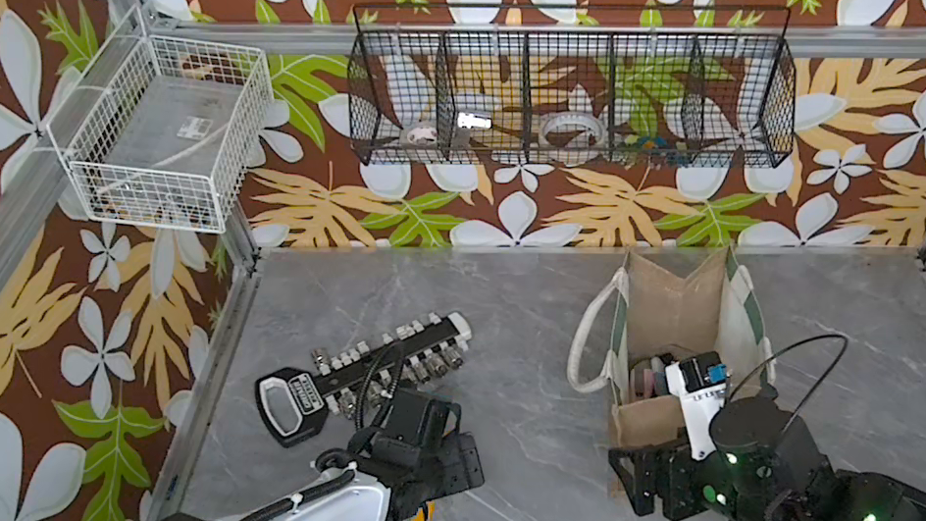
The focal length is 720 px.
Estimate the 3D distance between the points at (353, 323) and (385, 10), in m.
0.463
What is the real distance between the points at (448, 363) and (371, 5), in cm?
49.4
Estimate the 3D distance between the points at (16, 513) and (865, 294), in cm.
117.3
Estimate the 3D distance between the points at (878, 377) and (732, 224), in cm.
34.2
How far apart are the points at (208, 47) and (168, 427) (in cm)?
52.7
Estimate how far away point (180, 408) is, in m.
1.082
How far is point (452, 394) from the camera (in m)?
1.044
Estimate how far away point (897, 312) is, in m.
1.151
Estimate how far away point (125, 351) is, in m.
0.922
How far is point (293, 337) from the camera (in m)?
1.111
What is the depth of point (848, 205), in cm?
118.9
